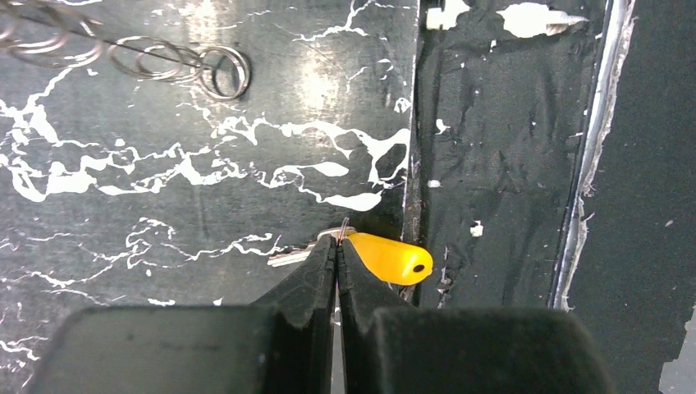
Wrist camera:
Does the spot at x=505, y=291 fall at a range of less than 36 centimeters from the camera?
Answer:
yes
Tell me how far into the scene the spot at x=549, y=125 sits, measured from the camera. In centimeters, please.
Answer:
14.9 centimeters
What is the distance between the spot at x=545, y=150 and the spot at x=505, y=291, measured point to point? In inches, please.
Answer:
2.7 inches
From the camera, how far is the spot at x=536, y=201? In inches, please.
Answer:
6.2 inches
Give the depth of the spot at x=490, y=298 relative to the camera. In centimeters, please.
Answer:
17.2 centimeters
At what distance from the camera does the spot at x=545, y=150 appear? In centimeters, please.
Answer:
15.2 centimeters
